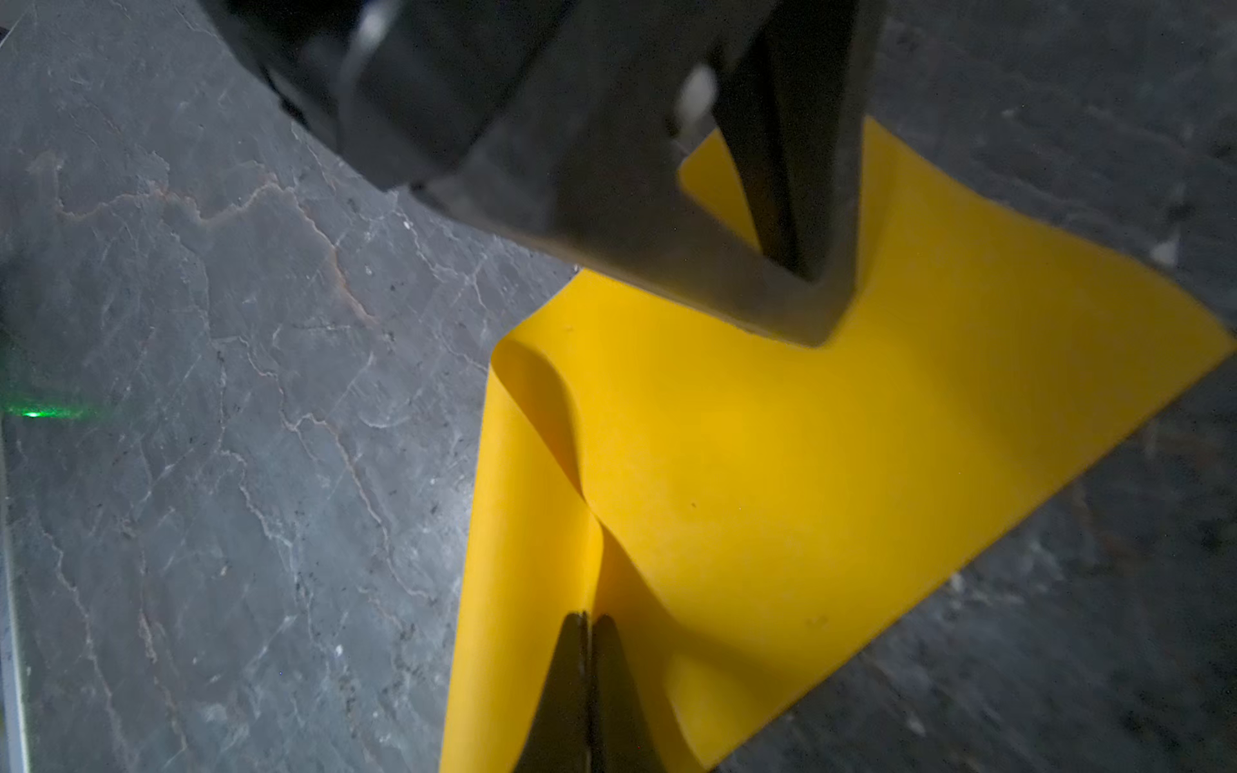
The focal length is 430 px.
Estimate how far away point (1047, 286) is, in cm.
8.2
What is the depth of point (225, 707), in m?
0.128
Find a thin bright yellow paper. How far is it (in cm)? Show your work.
Position in the image: (736, 489)
Opposite edges: (452, 675), (1025, 218)
Size in pixels = √((1025 − 452)² + (675 − 218)²) = 733 px
Physical size ≈ 15.5 cm
Distance from the camera = focal length × physical size ÷ size in pixels = 430 × 15.5 ÷ 733 = 9.1 cm
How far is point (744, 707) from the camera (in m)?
0.086
